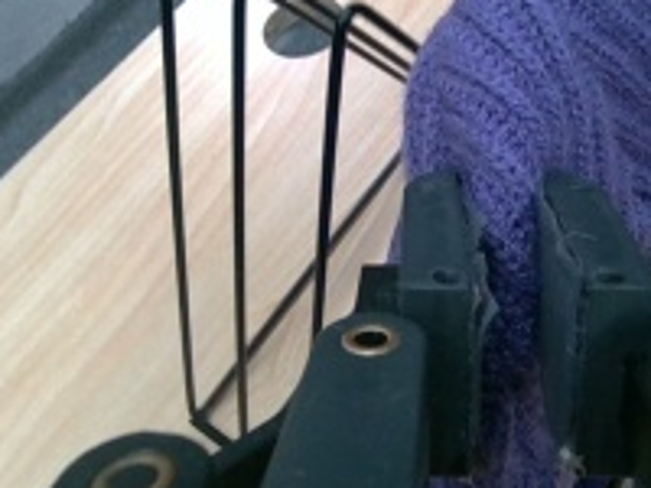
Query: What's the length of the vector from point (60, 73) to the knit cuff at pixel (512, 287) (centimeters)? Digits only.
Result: 134.9
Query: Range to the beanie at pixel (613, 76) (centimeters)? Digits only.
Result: 10.2
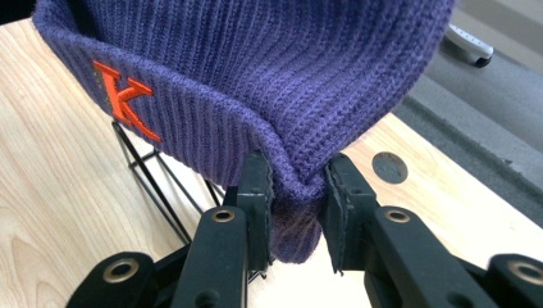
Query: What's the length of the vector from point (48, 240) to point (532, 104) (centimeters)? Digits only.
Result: 188.3
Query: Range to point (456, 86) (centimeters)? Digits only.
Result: 136.8
